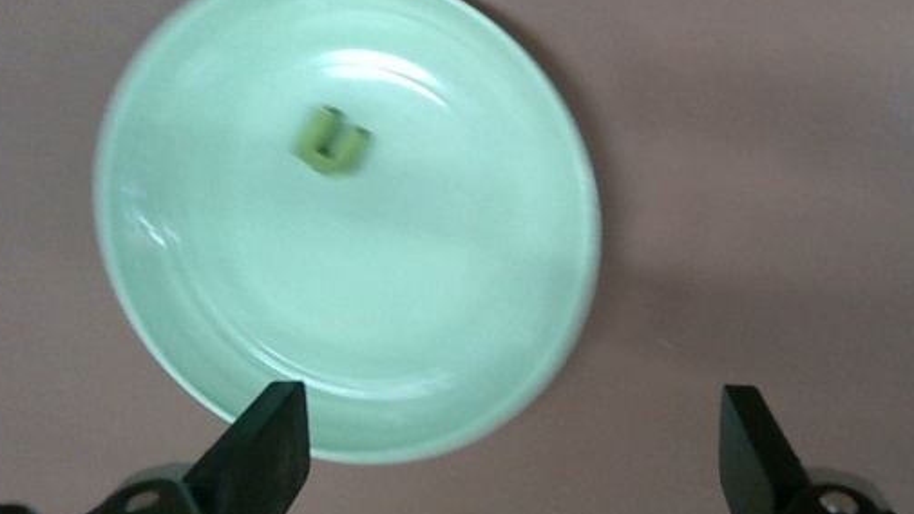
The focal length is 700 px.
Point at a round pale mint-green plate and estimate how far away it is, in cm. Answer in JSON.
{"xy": [417, 281], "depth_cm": 29.6}
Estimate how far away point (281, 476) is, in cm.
13.6
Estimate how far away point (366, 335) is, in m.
0.302
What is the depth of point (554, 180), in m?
0.273
